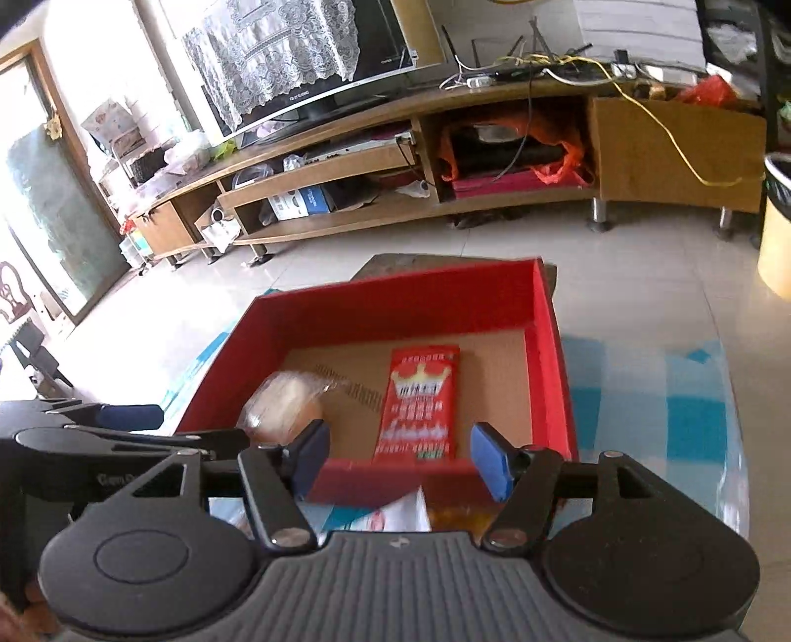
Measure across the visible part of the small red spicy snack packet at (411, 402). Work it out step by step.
True size: about 5.7 cm
Edges: (384, 401), (454, 405)
Size in pixels = sqrt((454 - 384)^2 + (405 - 401)^2) = 70 px
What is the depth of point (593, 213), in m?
0.805
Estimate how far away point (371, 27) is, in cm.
72.3
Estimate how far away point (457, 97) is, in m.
0.678
